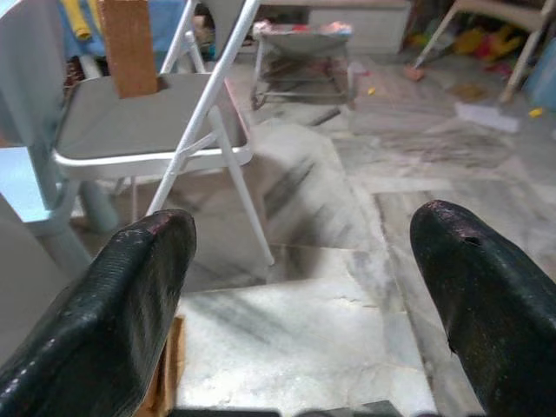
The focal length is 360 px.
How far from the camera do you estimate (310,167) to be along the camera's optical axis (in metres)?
1.33

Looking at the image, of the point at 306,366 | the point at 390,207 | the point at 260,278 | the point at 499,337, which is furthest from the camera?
the point at 390,207

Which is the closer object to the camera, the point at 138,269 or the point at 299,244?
the point at 138,269

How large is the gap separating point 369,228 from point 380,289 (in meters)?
0.23

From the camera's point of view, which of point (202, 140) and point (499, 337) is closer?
point (499, 337)

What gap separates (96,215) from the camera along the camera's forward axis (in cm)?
99.6

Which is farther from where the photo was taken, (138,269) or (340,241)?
(340,241)

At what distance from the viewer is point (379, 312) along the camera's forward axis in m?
0.91

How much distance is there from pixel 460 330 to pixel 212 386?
0.80 metres

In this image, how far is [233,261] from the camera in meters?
1.00

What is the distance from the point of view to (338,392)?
2.535 feet

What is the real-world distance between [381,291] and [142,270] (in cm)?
96.5

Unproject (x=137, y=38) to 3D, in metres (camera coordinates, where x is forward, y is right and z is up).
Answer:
(0.766, -0.309, 0.369)

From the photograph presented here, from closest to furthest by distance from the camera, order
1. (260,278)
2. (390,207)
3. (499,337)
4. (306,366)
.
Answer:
(499,337), (306,366), (260,278), (390,207)

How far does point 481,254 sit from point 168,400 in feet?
2.54

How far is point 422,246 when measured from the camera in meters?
0.09

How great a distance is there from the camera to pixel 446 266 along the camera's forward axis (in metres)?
0.08

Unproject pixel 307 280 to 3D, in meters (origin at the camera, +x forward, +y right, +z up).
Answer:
(0.969, 0.076, -0.200)

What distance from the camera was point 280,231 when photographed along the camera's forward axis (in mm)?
1093

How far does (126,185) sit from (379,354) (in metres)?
0.94

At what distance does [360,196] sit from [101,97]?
832 mm

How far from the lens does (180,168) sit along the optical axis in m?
0.70

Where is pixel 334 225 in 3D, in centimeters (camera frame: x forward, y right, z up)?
(112.1, 17.6, -5.7)
